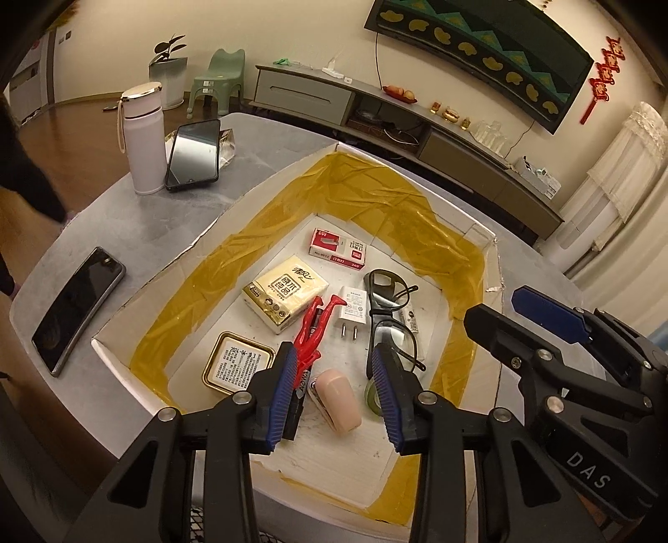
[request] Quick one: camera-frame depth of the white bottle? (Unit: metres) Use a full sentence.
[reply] The z-distance from the camera to the white bottle is 0.212 metres.
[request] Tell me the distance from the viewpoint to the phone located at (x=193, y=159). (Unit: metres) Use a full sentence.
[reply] The distance between the camera and the phone located at (x=193, y=159) comes out to 0.329 metres.
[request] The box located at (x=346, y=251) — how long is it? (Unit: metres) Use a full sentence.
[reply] The estimated length of the box located at (x=346, y=251) is 0.070 metres.
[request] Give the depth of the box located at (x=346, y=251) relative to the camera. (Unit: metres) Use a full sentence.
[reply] The distance from the camera to the box located at (x=346, y=251) is 0.313 metres.
